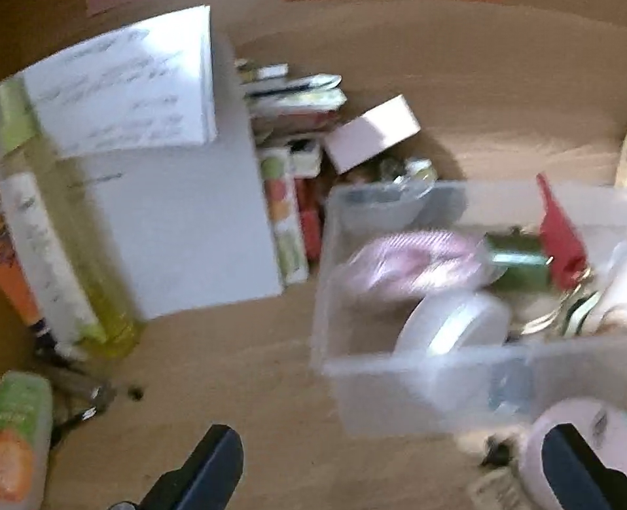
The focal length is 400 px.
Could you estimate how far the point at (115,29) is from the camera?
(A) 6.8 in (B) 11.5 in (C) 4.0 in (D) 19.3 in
B
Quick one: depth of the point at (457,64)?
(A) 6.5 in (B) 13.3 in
B
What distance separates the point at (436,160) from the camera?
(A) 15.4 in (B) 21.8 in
A
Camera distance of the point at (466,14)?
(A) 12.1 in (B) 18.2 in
A
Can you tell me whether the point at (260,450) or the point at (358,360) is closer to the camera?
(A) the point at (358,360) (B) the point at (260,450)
A
